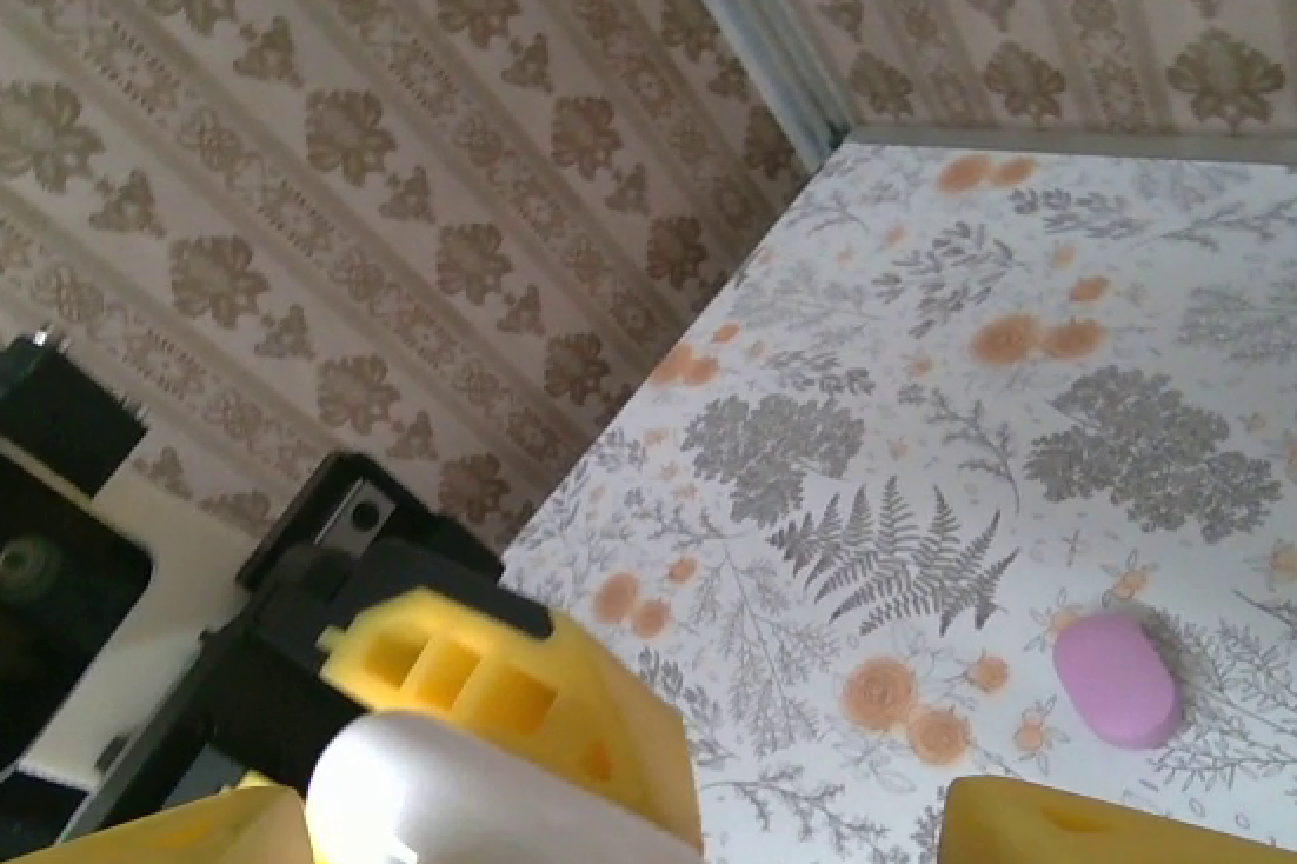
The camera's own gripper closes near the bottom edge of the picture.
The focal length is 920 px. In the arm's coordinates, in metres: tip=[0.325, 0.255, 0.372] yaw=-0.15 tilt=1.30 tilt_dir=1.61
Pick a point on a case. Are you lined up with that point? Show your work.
Case: pixel (1119, 676)
Spot straight below the gripper: (625, 825)
Offset right in the picture ≈ 0.037 m
Offset up in the picture ≈ 0.176 m
Picture right, in the arm's axes = (cos(yaw), sin(yaw)) = (cos(-0.15), sin(-0.15)) = (0.989, -0.149)
Picture up, in the arm's axes = (-sin(yaw), cos(yaw)) = (0.149, 0.989)
Move = offset right × picture right + offset up × picture up = 0.037 × (0.989, -0.149) + 0.176 × (0.149, 0.989) = (0.063, 0.169) m
New position = tip + move = (0.325, 0.255) + (0.063, 0.169) = (0.388, 0.424) m
Distance to move = √(0.063² + 0.169²) = 0.180 m
Lined up (within 0.02 m)? 0.180 ≥ 0.02, so no
